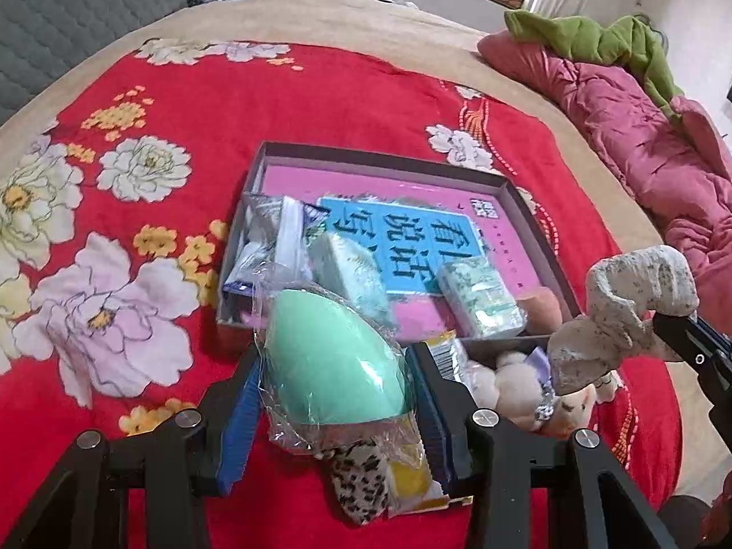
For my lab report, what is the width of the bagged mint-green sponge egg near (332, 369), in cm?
It's about 3.9 cm across.
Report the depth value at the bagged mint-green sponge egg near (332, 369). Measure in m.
0.097 m, roughly.
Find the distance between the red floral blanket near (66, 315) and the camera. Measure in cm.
Maybe 19.2 cm.
